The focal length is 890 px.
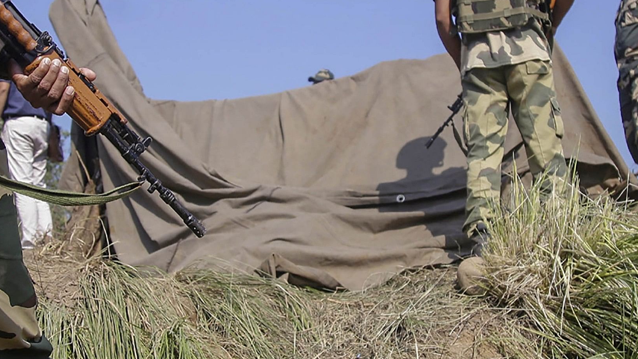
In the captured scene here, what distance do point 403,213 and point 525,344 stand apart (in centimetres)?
170

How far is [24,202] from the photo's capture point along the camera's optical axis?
566cm

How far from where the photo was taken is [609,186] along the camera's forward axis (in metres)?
4.93

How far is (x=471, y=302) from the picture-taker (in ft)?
12.0

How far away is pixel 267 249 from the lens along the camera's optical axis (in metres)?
4.59

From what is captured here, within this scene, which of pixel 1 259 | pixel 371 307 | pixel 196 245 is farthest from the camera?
pixel 196 245

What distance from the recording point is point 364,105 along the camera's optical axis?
230 inches

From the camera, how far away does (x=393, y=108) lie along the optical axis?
5762 millimetres

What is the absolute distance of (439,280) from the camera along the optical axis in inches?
164

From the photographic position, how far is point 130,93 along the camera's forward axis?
560 cm

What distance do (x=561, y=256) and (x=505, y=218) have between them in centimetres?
31

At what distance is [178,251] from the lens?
4851 millimetres

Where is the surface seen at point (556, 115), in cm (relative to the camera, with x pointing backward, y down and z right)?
(-454, -33, 121)

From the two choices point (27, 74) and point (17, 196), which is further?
point (17, 196)

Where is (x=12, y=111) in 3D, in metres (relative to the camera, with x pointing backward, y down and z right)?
(-6.00, -0.46, -2.07)

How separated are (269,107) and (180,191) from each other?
104cm

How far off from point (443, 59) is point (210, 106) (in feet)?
5.35

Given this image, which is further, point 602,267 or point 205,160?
point 205,160

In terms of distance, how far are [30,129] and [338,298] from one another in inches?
111

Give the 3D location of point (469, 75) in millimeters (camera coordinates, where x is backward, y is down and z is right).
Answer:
(-4593, -542, 775)

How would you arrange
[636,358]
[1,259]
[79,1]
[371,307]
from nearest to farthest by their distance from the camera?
1. [1,259]
2. [636,358]
3. [371,307]
4. [79,1]

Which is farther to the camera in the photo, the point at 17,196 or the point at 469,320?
the point at 17,196

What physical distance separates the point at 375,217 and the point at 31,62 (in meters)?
2.75
